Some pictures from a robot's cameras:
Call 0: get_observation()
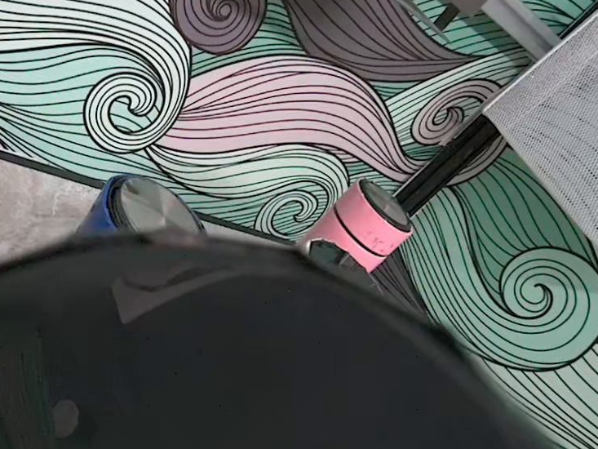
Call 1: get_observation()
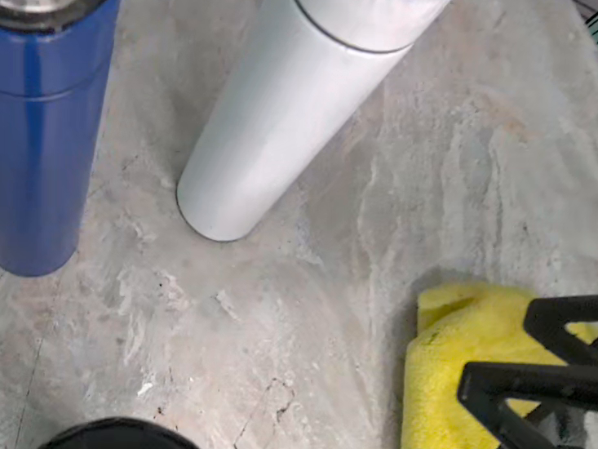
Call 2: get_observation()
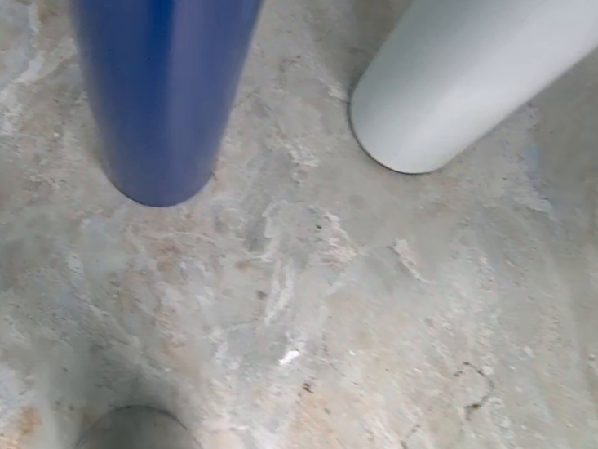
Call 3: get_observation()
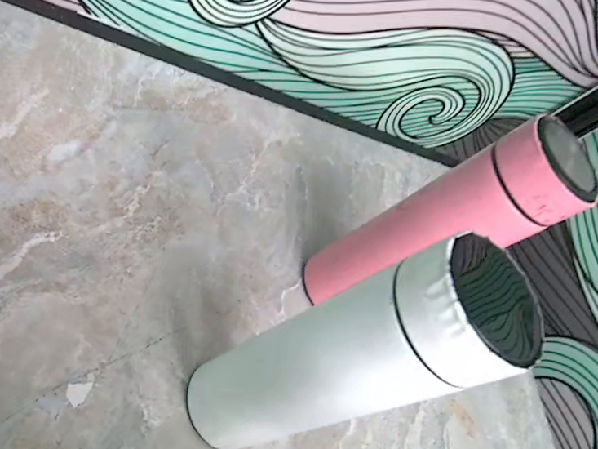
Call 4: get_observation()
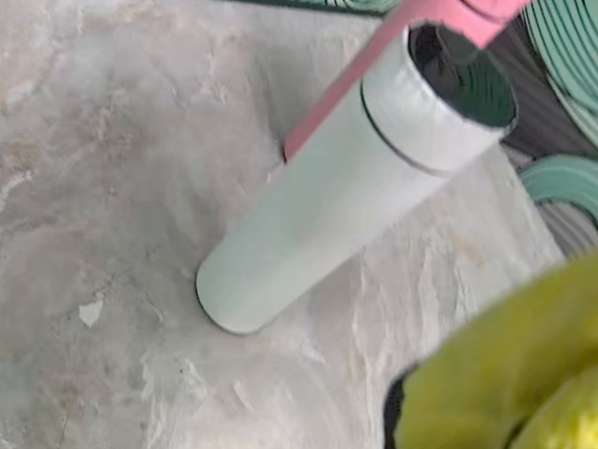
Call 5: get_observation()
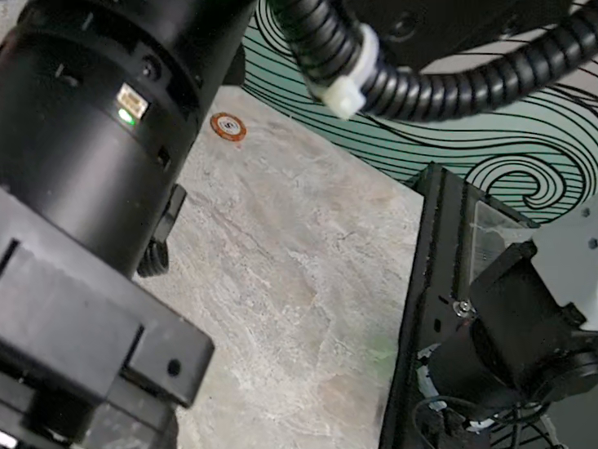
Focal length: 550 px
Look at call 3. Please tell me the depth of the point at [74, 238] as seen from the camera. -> About 39.0 centimetres from the camera.
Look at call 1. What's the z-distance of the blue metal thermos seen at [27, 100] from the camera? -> About 17.1 centimetres from the camera.
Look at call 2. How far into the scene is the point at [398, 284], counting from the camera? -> I'd estimate 31.0 centimetres.
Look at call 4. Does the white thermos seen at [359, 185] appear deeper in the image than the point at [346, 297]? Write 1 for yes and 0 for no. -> 0
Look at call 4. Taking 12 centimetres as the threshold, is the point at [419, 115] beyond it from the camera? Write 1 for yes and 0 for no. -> 1
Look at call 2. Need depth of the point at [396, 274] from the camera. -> Estimated at 31.1 centimetres.
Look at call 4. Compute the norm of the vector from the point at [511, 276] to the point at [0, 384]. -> Roughly 51.9 centimetres.
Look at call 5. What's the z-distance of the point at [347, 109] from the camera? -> Somewhere near 13.0 centimetres.
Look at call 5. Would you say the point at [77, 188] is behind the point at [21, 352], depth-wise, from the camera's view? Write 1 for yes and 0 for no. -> 1
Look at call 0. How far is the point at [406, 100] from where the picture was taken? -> About 82.5 centimetres.
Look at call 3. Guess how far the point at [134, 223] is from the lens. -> 43.3 centimetres or so.
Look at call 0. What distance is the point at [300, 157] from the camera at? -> Roughly 81.5 centimetres from the viewpoint.
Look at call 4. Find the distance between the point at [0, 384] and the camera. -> Its depth is about 29.7 centimetres.
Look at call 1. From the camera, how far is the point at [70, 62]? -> Looks like 16.7 centimetres.
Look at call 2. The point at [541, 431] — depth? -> Depth: 30.9 centimetres.
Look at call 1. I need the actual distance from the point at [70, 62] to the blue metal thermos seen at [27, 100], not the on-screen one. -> Straight line: 2.1 centimetres.
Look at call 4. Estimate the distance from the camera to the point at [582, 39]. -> Depth: 76.2 centimetres.
